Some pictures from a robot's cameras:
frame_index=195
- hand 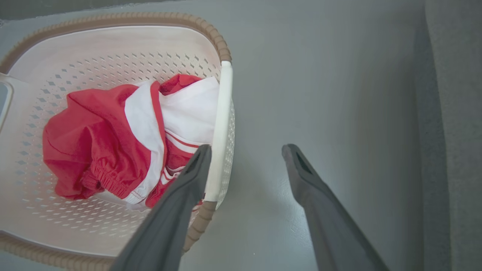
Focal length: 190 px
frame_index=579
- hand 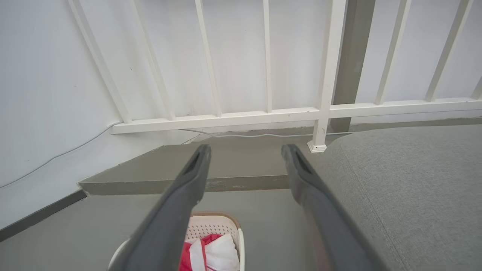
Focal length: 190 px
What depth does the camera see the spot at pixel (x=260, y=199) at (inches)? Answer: 27.5
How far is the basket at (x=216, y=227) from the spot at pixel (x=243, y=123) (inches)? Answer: 15.3
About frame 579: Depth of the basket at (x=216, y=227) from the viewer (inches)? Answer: 20.7
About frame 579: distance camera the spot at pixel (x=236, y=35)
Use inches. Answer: 32.4
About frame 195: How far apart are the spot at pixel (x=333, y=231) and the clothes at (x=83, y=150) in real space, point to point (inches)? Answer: 11.3
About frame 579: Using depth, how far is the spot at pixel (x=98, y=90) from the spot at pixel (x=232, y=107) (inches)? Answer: 23.4
